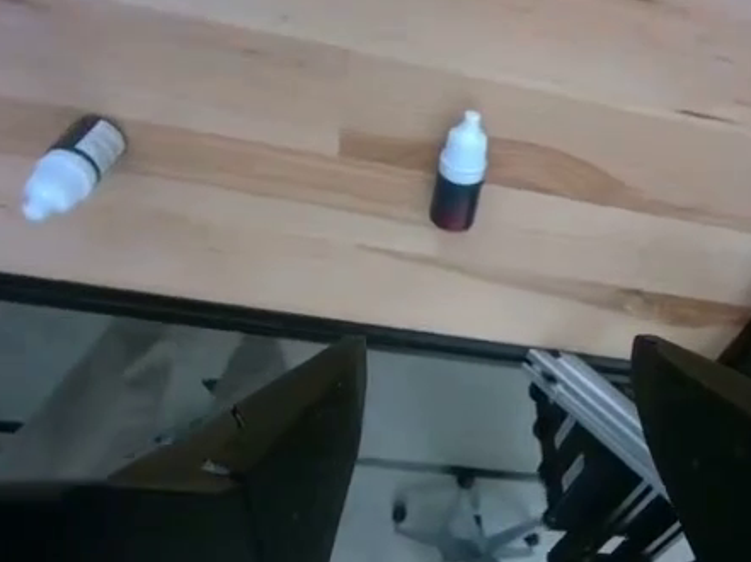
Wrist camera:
- Does a tool sliding straight from the small bottle near <84, 152> to the white cap near <464, 160> move toward the image's left edge?
- No
- If I put my fingers on the right side of the small bottle near <84, 152>, from the camera's view, are they between the small bottle near <84, 152> and the white cap near <464, 160>?
- Yes
